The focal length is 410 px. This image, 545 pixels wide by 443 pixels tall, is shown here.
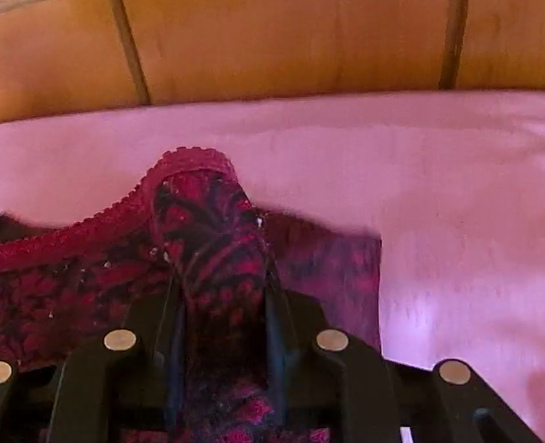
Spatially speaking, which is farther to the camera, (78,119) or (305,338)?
(78,119)

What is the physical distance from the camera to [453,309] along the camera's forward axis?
222 mm

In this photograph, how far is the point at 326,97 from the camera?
41.8 cm

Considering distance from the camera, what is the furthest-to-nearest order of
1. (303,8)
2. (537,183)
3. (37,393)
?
1. (303,8)
2. (537,183)
3. (37,393)

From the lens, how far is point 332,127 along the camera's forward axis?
1.226ft

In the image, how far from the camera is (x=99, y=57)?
1.359ft

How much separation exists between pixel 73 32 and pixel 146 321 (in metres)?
0.431

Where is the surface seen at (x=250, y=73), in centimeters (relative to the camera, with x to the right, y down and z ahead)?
(-2.3, -16.5, 43.5)

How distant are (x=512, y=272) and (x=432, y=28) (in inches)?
11.45

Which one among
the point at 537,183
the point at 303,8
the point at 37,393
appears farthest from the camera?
the point at 303,8

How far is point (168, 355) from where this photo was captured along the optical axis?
2.97 inches

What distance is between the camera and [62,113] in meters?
0.469

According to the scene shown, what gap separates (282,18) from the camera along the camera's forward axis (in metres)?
0.387

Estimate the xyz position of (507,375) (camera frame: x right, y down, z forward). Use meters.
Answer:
(0.132, 0.089, 0.189)

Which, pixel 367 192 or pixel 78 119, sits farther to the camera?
pixel 78 119

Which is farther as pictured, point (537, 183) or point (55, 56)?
point (55, 56)

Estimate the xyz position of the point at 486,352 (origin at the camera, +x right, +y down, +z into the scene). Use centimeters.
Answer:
(12.2, 7.7, 20.0)

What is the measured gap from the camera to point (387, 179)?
313 mm

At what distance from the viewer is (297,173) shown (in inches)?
13.01

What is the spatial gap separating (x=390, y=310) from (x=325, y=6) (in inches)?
12.19

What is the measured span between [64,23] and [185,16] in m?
0.146

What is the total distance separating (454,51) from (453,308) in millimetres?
326

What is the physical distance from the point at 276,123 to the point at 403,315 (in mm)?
235
